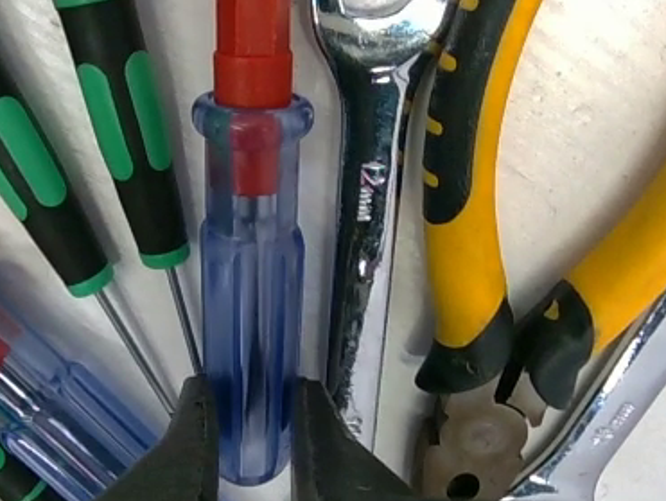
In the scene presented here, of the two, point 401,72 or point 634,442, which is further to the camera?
point 634,442

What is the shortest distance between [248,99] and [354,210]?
0.032m

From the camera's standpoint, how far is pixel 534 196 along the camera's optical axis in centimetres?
13.8

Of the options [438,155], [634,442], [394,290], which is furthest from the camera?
[634,442]

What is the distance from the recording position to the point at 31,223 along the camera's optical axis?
12.5 centimetres

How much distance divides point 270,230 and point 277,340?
0.072 ft

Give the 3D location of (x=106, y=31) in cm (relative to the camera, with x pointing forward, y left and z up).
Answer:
(11.1, 3.6, 3.5)

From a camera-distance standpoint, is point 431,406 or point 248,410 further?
point 431,406

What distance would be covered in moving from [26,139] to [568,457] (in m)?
0.133

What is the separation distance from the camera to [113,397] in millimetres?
148

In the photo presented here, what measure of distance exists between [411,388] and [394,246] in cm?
3.6

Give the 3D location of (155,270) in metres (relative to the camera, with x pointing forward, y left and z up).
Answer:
(0.141, 0.036, -0.004)

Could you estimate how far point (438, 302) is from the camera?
0.450 ft

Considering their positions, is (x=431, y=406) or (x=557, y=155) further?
(x=431, y=406)

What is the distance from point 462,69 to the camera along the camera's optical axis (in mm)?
116

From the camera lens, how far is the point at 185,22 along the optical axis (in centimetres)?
12.1

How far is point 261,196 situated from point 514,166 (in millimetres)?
49

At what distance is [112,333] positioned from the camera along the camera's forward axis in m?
0.146

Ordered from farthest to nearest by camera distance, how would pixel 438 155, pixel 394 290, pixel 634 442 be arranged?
pixel 634 442 > pixel 394 290 > pixel 438 155

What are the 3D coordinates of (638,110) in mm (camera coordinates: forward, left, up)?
(132, -54, 25)

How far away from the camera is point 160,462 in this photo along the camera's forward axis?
93 millimetres

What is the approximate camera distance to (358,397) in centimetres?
15.4
